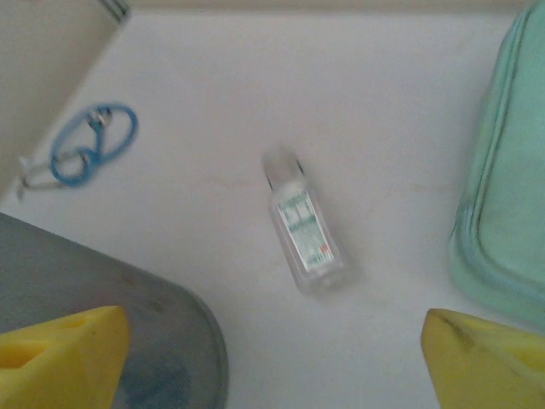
### in the picture how much farther away the blue looped tube seen at (89, 153) is than the point at (369, 18)
(in cm) Number only.
9.4

### Is the point at (499, 18) nearer the camera than the point at (421, 388), or is it the reverse?
point at (421, 388)

### What distance separates the point at (405, 328) from the camera? (in cm) Number only.
29.3

### how far apart the point at (499, 18) and the blue looped tube seen at (89, 153)
(in cm) Number only.
59.6

